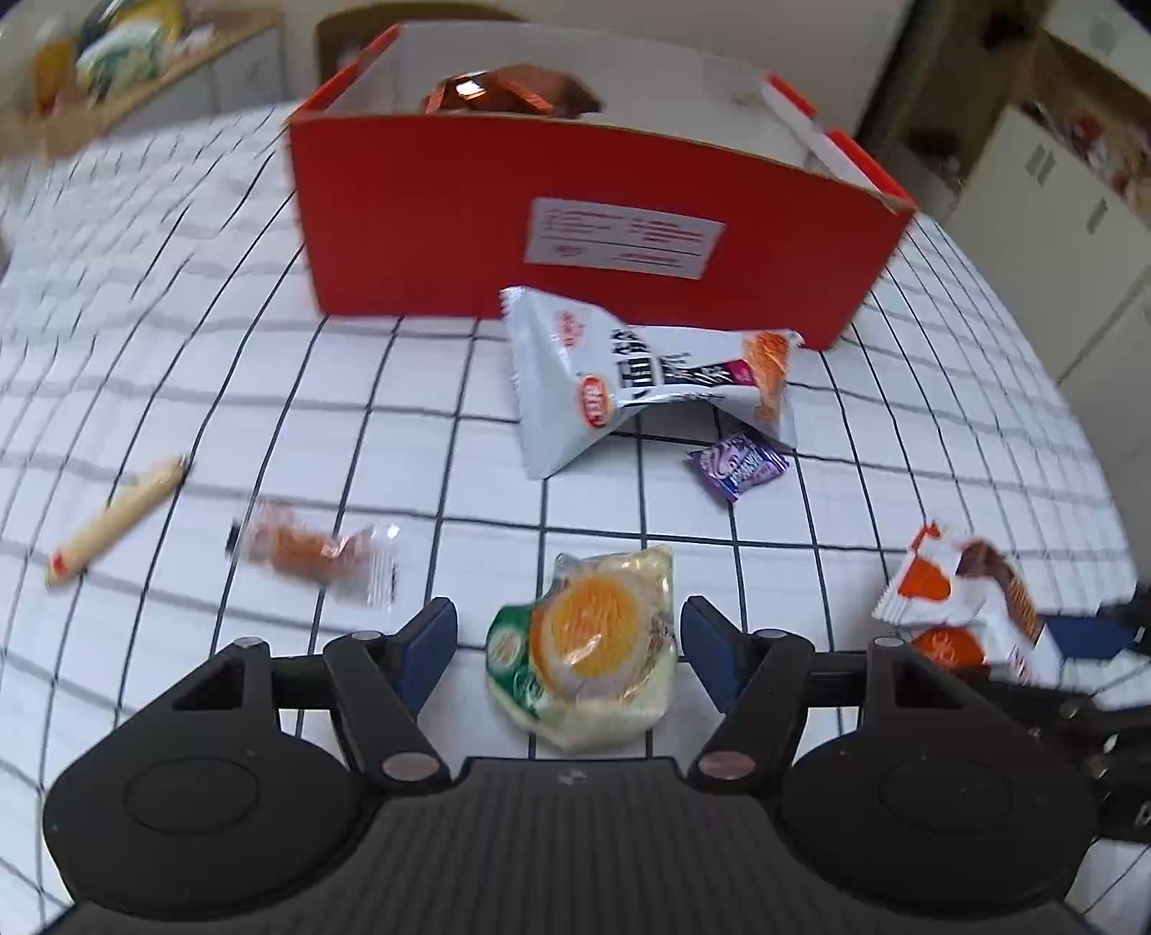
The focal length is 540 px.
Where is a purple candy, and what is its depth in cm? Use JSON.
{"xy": [738, 464], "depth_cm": 21.3}
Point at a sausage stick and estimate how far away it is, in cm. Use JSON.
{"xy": [116, 522], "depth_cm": 16.0}
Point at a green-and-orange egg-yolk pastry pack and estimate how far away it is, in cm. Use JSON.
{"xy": [587, 651], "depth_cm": 13.4}
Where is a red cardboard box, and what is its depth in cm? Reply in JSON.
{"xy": [576, 216], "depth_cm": 20.0}
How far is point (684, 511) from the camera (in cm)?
21.1
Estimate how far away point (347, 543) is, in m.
0.17
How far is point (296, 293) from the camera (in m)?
0.24
